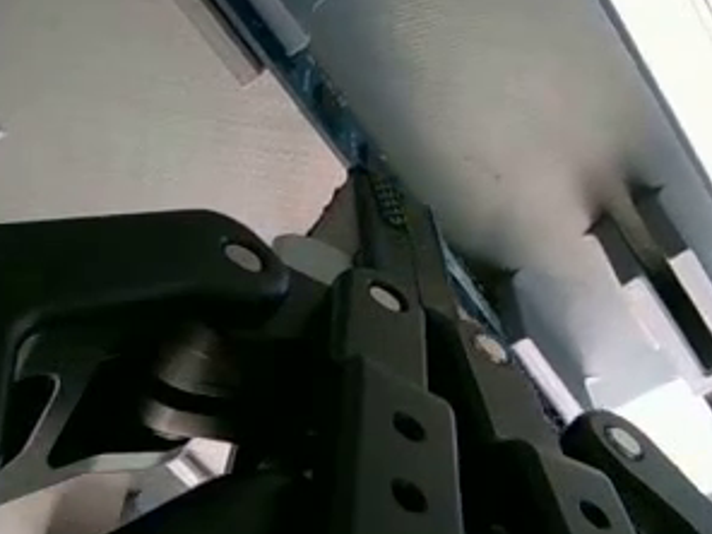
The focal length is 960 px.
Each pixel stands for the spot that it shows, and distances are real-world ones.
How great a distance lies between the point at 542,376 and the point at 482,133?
5.2cm

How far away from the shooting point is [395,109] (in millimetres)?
196

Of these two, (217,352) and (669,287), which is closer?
(217,352)

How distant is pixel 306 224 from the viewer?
0.209m

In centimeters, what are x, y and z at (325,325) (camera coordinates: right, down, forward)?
(-0.4, 0.7, 11.7)

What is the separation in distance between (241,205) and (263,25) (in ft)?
0.169

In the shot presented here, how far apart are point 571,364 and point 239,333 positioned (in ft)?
0.416

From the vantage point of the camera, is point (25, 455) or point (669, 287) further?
point (669, 287)

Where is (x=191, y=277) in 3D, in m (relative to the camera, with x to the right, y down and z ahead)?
(-0.019, 0.001, 0.108)

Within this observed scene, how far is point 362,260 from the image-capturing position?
0.460ft

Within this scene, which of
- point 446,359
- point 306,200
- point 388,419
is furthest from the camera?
point 306,200

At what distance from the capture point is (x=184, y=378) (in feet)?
0.373

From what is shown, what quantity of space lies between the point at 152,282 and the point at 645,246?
0.129 m

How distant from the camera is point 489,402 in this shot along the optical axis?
0.375 ft

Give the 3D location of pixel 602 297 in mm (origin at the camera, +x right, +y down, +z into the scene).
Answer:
(56, 7, 219)

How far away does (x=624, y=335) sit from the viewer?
22.4 cm

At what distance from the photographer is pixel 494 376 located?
122mm

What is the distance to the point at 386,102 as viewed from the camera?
195 millimetres

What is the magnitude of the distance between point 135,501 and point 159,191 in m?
0.096

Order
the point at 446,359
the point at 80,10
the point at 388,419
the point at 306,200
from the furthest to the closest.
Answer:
the point at 306,200
the point at 80,10
the point at 446,359
the point at 388,419

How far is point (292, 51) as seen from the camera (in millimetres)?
166

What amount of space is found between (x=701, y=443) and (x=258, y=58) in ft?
0.513

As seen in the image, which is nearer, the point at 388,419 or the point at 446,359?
the point at 388,419
